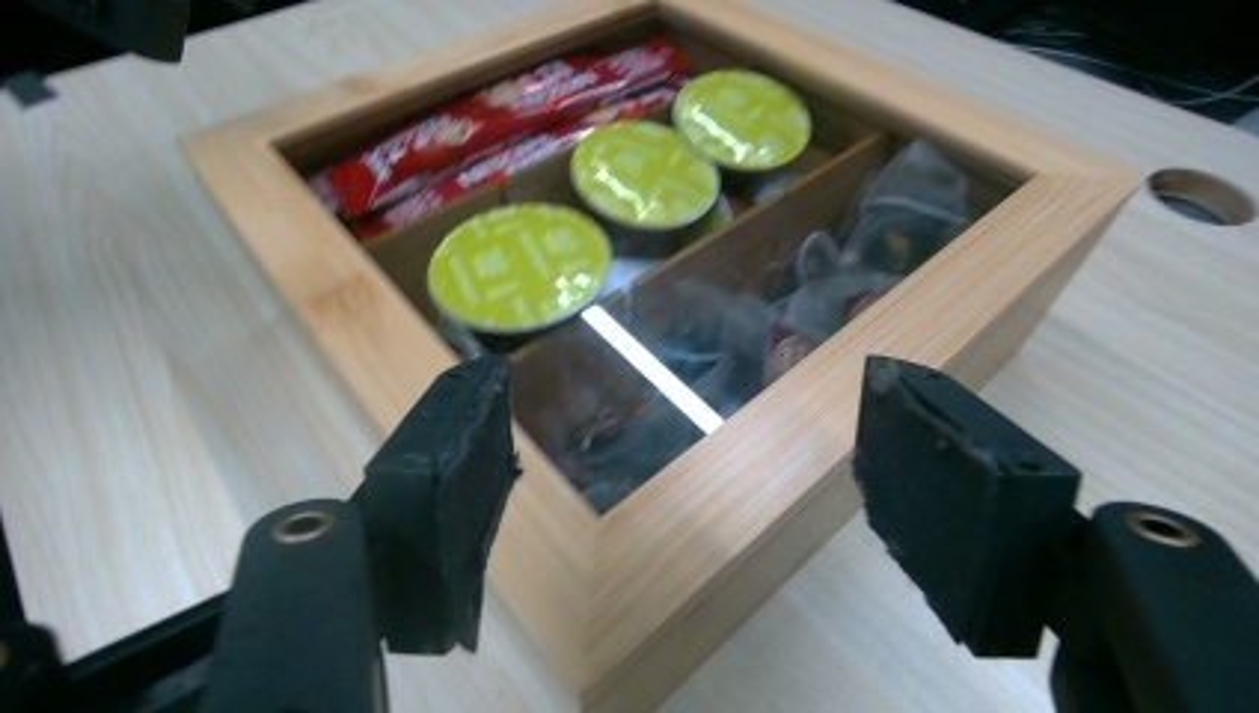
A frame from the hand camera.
Would the lid at column 521, row 259 make it through a 0.099 meters-wide passage? yes
closest to cam between the box at column 630, row 586 and the lid at column 521, row 259? Looks like the box.
